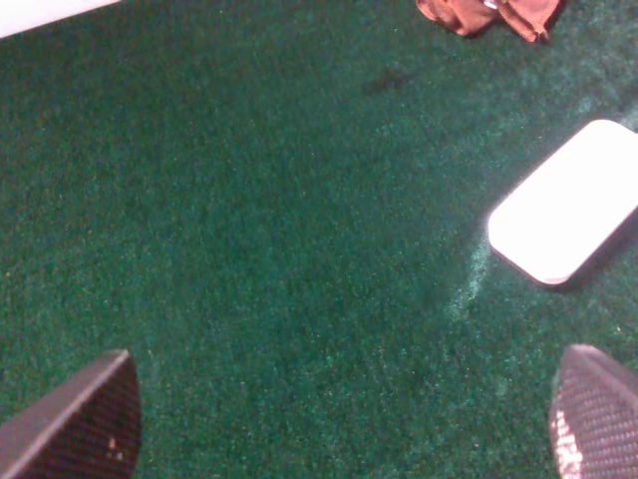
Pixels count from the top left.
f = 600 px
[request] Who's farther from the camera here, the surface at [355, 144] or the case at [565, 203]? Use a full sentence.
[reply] For the surface at [355, 144] versus the case at [565, 203], the deeper object is the surface at [355, 144].
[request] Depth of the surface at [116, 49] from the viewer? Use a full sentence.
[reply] The surface at [116, 49] appears at a camera distance of 56.2 cm.
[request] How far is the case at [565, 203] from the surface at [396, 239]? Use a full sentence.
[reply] The estimated distance from the surface at [396, 239] to the case at [565, 203] is 11.2 cm.
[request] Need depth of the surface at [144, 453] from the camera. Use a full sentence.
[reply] The scene depth at the surface at [144, 453] is 36.2 cm.
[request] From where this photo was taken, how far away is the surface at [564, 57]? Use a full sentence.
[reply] The image puts the surface at [564, 57] at a depth of 49.6 cm.
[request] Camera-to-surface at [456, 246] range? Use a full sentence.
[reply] The depth of the surface at [456, 246] is 41.4 cm.
